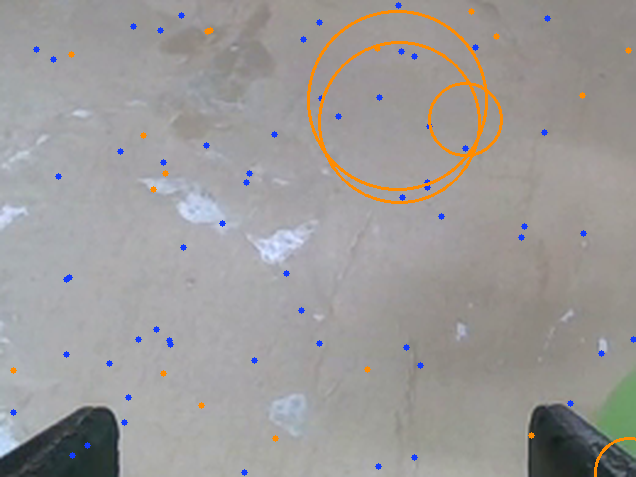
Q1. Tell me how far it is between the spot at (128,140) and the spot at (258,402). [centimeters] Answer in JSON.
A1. {"estimate_cm": 11.9}

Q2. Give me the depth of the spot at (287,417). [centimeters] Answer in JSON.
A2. {"estimate_cm": 38.3}

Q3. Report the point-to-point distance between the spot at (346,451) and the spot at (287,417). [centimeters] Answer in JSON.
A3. {"estimate_cm": 2.8}

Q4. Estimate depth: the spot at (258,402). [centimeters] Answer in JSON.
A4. {"estimate_cm": 38.2}

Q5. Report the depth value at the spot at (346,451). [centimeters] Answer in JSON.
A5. {"estimate_cm": 38.6}

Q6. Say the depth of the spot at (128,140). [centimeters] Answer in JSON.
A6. {"estimate_cm": 39.6}

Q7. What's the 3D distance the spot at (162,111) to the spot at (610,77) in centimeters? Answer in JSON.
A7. {"estimate_cm": 22.5}

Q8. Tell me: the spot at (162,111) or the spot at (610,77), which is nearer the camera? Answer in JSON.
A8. {"estimate": "spot at (162,111)"}

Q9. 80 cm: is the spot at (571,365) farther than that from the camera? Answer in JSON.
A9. {"estimate": false}

